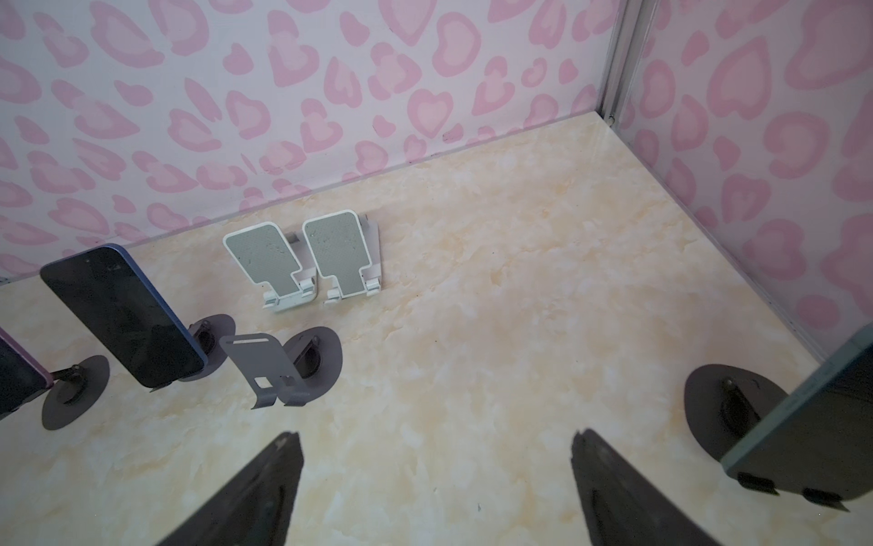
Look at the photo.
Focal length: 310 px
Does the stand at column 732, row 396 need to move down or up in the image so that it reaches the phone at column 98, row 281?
up
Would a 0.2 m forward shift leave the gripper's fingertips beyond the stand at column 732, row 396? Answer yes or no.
yes
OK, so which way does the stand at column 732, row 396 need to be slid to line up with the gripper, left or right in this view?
left
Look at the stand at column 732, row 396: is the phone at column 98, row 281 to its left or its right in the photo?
left
